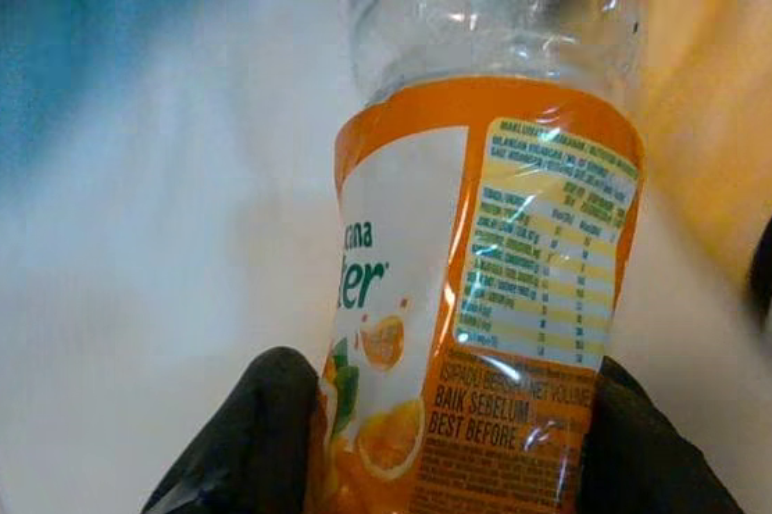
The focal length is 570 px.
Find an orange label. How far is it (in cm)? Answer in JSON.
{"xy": [488, 191], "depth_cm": 7.1}
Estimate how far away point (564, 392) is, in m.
0.070
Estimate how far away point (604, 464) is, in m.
0.070
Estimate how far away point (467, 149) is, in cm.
7.2
